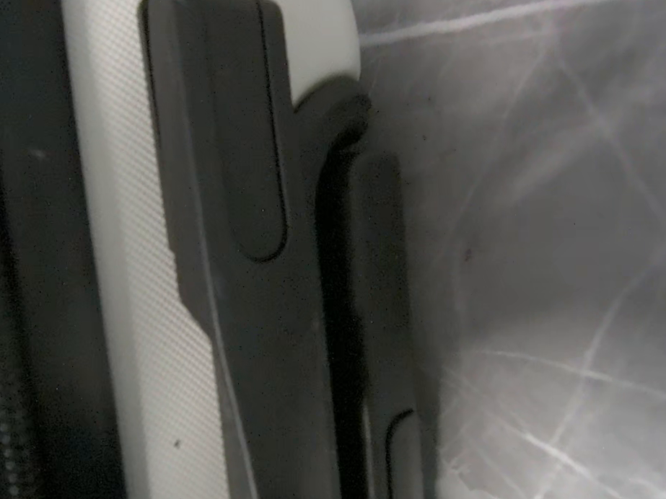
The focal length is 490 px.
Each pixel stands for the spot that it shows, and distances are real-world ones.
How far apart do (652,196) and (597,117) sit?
0.062 ft

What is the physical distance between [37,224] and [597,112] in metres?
0.109

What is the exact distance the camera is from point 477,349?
0.137m

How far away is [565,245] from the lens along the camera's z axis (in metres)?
0.117

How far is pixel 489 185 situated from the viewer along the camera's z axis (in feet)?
0.426

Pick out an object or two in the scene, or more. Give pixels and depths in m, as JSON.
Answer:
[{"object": "black handle", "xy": [250, 298], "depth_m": 0.079}]

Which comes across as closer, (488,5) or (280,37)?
(280,37)

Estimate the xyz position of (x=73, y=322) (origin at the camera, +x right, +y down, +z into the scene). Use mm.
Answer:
(-41, 11, 72)

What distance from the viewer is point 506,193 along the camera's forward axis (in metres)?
0.127

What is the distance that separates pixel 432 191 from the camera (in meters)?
0.143

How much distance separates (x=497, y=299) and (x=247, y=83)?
0.277ft

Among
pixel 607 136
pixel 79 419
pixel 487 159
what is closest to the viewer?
pixel 79 419

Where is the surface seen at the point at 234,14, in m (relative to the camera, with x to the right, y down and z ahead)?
(-0.016, -0.036, 0.079)

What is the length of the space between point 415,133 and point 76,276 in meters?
0.104

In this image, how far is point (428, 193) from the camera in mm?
145

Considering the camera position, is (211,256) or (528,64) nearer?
(211,256)

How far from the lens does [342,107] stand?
11.0 cm

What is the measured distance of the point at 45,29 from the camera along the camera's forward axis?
70 mm
